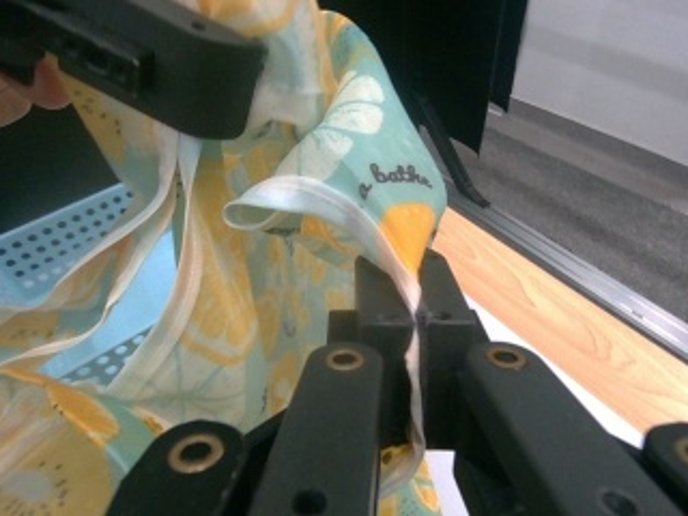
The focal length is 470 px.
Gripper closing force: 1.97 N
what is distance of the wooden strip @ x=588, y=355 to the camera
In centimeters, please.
about 42.5 cm
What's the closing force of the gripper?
The gripper's closing force is 1.97 N.
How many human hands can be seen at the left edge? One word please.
One
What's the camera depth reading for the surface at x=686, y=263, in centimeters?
about 126.0 cm
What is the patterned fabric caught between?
The fabric is caught between the black gripper jaws.
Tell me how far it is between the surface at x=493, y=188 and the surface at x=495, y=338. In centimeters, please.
about 124.7 cm
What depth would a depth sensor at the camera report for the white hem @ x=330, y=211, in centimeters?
about 9.3 cm
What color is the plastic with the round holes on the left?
The plastic with the holes is light blue.
